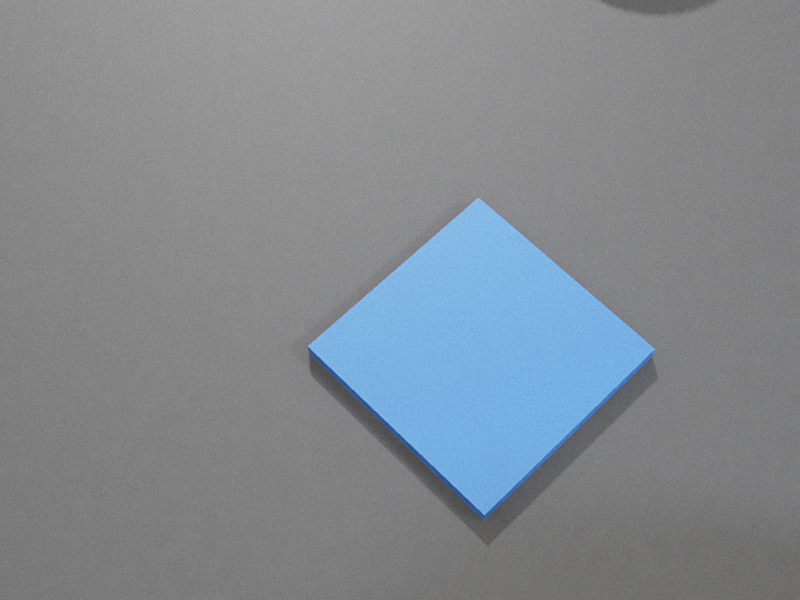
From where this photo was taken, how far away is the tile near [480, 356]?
30.8 cm
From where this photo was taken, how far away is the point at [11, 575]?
29.1 cm
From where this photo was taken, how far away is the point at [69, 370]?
31.1 cm
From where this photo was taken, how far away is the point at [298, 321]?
31.6 cm
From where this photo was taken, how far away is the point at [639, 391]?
30.9 cm
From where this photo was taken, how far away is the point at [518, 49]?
34.9 cm
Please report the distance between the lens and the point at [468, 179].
33.3 cm
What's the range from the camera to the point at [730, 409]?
30.7 cm
